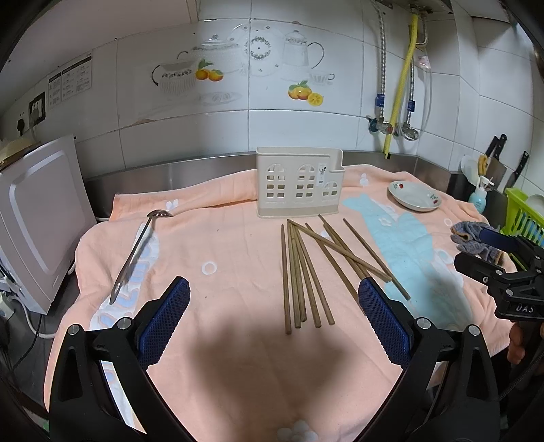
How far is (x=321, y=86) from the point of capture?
460 millimetres

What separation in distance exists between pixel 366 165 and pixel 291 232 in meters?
0.37

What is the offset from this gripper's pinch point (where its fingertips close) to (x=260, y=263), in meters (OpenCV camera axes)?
(-0.022, 0.036, 0.203)

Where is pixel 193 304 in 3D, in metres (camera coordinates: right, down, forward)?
(-0.110, 0.116, 0.255)

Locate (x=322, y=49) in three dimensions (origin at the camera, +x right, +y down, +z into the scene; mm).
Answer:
(127, -446, 402)

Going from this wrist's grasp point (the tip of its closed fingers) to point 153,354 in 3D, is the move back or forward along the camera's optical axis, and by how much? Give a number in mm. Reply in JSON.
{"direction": "back", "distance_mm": 70}

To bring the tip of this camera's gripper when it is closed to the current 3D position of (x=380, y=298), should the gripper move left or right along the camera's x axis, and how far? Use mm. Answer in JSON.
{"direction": "right", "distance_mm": 49}

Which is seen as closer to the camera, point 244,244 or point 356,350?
point 356,350

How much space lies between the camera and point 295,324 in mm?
237

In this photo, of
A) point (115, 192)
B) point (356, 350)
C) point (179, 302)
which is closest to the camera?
point (179, 302)

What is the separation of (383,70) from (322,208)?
45.3cm

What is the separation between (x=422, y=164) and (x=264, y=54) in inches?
26.07

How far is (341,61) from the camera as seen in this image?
0.43 metres

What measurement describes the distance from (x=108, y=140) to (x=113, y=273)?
1.107 ft

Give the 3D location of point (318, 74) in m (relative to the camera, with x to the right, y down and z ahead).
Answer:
(0.115, -0.377, 0.441)

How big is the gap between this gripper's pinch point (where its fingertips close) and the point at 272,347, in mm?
139

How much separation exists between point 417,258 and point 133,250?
1.759 ft

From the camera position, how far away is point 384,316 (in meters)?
0.07

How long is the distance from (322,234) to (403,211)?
11.03 inches

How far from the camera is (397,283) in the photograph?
28.8 centimetres

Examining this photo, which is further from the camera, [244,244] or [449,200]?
[449,200]

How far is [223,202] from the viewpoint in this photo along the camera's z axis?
1.577 feet

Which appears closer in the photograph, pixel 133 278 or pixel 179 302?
pixel 179 302

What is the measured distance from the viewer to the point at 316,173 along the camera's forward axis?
1.359ft

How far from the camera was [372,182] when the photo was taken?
609 mm

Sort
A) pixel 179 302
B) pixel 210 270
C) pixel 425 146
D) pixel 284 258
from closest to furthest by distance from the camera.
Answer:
pixel 179 302, pixel 210 270, pixel 284 258, pixel 425 146

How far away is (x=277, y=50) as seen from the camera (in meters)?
0.38
